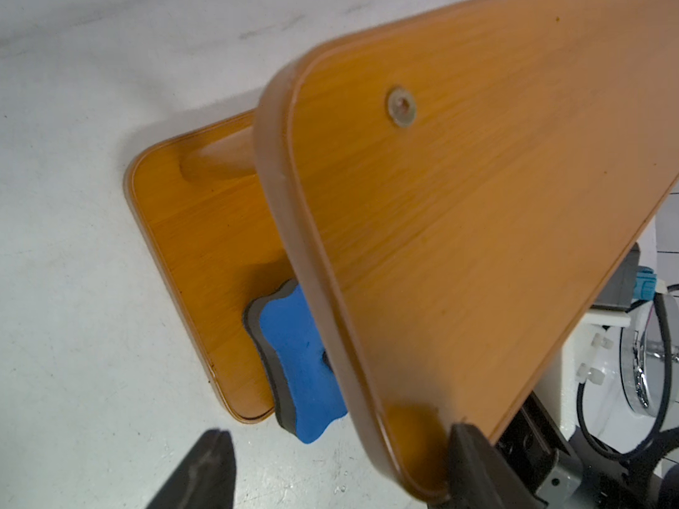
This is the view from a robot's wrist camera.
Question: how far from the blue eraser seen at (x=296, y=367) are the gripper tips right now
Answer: The gap is 0.106 m.

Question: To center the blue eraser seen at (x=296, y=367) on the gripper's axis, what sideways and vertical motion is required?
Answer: You'd move 0.015 m to the left and 0.066 m down.

